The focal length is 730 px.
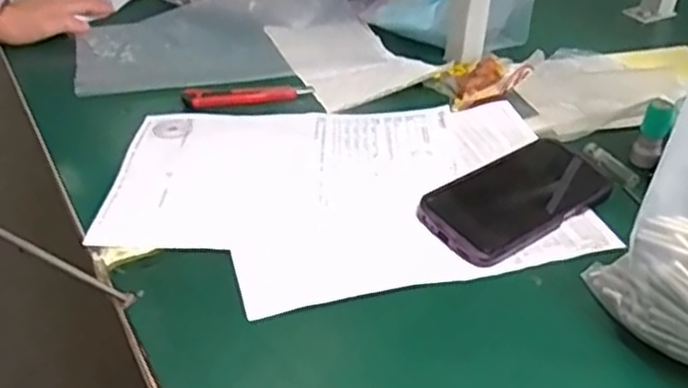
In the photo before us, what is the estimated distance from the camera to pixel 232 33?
871 millimetres

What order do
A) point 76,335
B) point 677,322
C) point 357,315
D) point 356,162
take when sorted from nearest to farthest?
point 677,322 → point 357,315 → point 356,162 → point 76,335

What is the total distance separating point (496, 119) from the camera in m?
0.697

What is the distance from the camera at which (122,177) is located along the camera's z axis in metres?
0.624

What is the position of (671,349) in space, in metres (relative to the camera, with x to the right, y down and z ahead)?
(0.203, 0.096, 0.454)

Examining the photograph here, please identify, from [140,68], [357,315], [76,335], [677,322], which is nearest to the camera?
[677,322]

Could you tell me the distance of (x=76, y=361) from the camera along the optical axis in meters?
1.129

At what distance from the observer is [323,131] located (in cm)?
69.1

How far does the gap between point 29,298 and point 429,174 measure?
701 millimetres

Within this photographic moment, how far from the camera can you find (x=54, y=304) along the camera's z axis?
1.072m

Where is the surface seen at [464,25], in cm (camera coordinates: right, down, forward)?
(13.1, -18.4, 79.7)

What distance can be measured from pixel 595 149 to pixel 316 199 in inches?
10.37

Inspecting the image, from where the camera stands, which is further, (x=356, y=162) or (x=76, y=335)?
(x=76, y=335)

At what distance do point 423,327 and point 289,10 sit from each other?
0.547m

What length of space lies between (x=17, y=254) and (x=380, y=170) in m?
0.627

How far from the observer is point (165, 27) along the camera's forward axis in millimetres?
893

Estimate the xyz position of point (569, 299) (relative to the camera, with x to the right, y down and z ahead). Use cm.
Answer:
(16.1, 7.5, 51.9)

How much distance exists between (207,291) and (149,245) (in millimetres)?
71

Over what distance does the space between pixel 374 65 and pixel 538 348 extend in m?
0.426

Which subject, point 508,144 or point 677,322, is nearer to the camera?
point 677,322

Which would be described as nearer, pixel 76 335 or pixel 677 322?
pixel 677 322

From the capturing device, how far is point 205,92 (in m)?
0.749

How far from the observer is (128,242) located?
0.551m
